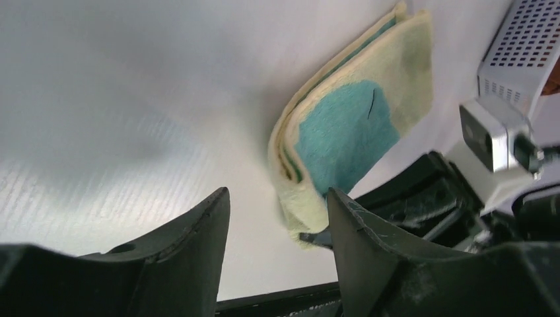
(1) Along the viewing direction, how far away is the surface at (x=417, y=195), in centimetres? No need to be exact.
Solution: Roughly 21cm.
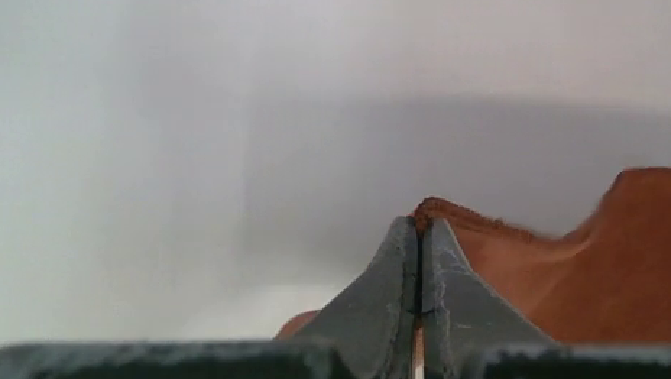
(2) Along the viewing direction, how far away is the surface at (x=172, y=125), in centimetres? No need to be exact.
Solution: Roughly 52cm.
